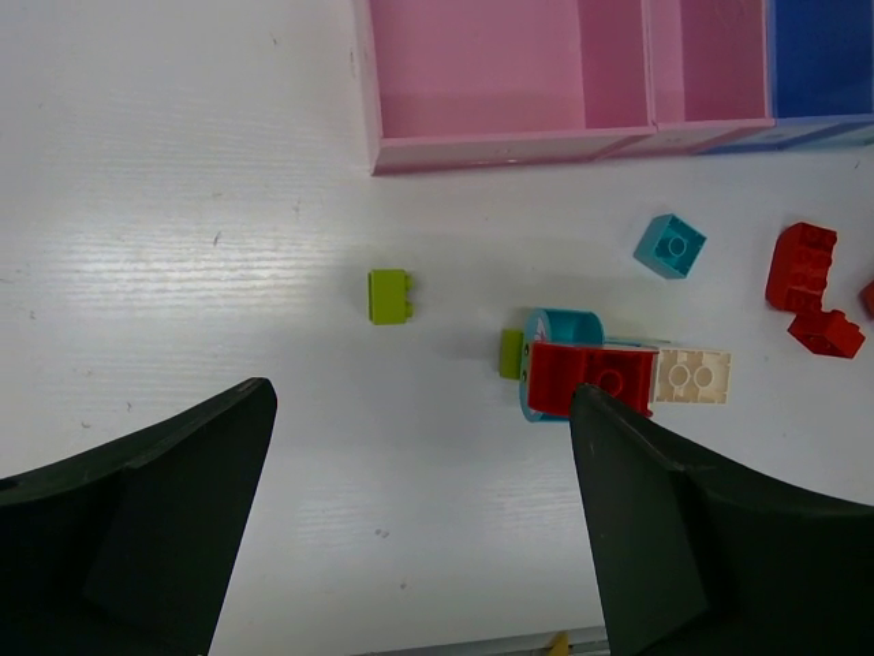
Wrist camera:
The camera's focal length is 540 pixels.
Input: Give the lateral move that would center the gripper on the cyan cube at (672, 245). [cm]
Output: right by 16.4 cm
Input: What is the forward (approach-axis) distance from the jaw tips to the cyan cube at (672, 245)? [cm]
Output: about 19.5 cm
